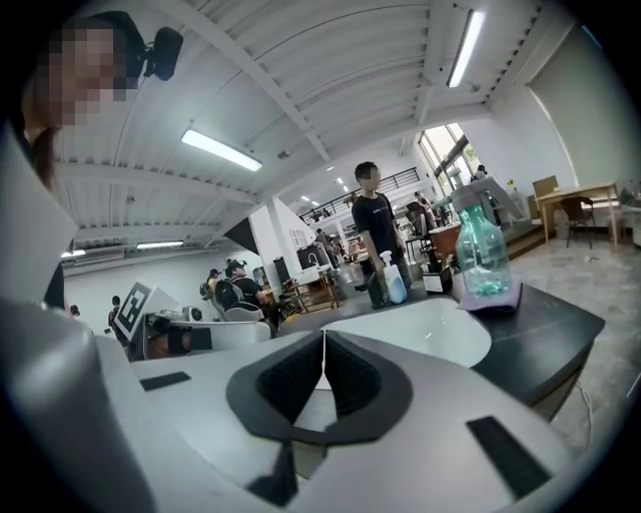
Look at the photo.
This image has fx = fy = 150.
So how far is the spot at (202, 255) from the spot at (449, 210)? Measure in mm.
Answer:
around 8998 millimetres
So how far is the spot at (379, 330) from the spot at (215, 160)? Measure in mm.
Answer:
around 2830 millimetres
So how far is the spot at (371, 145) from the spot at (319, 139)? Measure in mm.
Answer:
around 980 millimetres
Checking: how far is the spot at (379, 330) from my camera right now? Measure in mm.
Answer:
around 397 millimetres
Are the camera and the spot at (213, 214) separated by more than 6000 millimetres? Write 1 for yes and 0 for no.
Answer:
0
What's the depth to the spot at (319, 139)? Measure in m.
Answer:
around 2.243 metres
